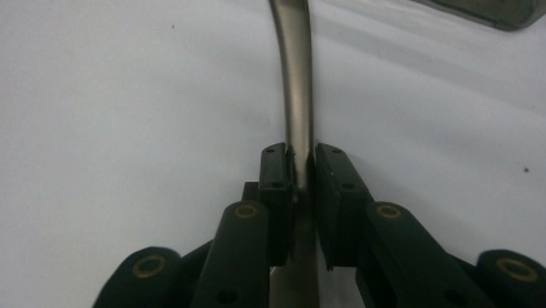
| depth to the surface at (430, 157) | 11.3 cm |
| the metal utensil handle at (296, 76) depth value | 10.8 cm |
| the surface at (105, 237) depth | 11.1 cm |
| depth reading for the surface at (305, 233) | 9.1 cm |
